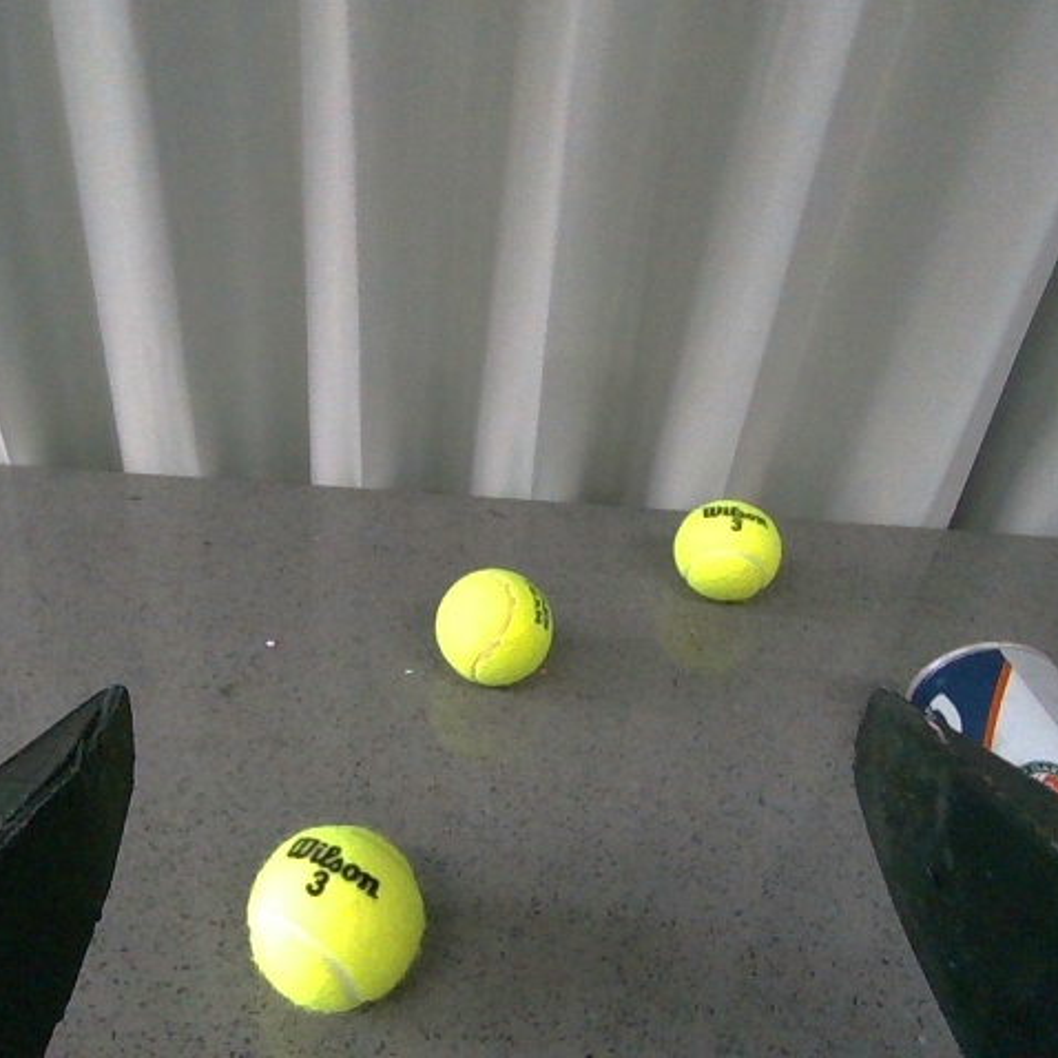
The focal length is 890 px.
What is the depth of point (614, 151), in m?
0.576
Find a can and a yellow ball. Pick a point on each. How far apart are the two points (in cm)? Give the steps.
Can: pixel (1017, 713), depth ≈ 35.4 cm
Yellow ball: pixel (333, 917), depth ≈ 32.0 cm
Difference across the image ≈ 28.2 cm
Depth difference = 35.4 − 32.0 = 3.4 cm
Straight-line distance = √(difference across the image² + depth difference²) = √(28.2² + 3.4²) = 28.4 cm
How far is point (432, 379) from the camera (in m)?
0.685
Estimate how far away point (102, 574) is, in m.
0.598
